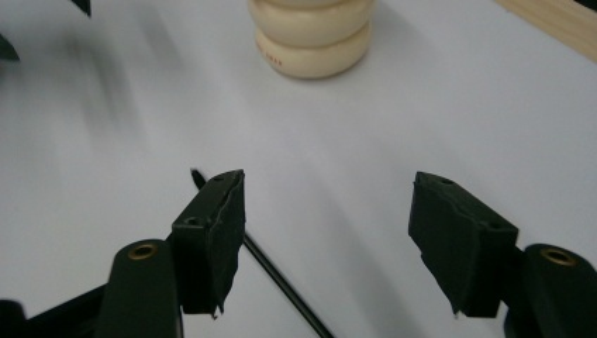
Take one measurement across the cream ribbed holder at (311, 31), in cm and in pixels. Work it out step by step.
Real size ≈ 9.4 cm
Edges: (256, 39), (369, 39)
Size in the image = 369 - 256 = 113 px
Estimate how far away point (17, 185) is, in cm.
24.6
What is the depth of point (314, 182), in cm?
22.0
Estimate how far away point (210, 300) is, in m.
0.070
